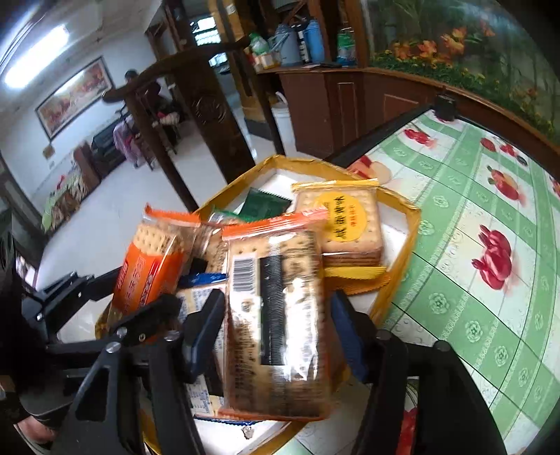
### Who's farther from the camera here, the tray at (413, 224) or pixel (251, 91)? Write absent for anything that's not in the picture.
Pixel (251, 91).

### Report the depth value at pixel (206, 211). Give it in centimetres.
Roughly 21.6 cm.

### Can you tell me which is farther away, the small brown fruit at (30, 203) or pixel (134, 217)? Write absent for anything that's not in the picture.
absent

